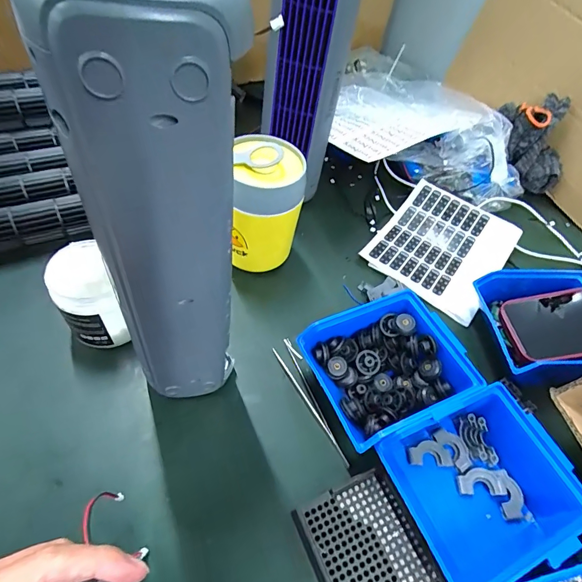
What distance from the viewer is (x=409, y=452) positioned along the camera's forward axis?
0.350 meters

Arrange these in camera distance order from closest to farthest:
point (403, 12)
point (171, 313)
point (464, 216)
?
point (171, 313) → point (464, 216) → point (403, 12)

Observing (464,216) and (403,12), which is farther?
(403,12)

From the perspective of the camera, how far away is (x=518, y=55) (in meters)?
0.672

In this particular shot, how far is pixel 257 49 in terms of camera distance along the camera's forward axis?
67.1 centimetres

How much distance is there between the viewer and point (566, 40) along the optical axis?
638 mm

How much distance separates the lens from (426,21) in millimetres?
840

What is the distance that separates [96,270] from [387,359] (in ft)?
0.983

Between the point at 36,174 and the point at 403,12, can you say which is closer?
the point at 36,174

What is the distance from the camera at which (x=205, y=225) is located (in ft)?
0.777

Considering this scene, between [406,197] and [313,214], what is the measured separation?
0.146 metres

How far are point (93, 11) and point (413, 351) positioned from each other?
35.5 cm

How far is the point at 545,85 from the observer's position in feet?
2.250

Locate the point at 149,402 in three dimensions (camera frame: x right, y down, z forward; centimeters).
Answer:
(-13.3, 10.5, 35.9)

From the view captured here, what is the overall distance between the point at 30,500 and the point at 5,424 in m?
0.076

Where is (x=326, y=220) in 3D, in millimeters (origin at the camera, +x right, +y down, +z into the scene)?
(50, -97, 542)

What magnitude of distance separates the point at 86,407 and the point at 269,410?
171mm

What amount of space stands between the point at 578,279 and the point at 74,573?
533mm

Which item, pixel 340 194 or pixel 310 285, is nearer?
pixel 310 285

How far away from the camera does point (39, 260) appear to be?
449mm

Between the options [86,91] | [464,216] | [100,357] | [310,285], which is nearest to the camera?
[86,91]

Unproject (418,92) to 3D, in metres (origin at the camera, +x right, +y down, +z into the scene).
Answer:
(0.253, -0.392, 0.776)

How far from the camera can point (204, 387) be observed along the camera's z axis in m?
0.350
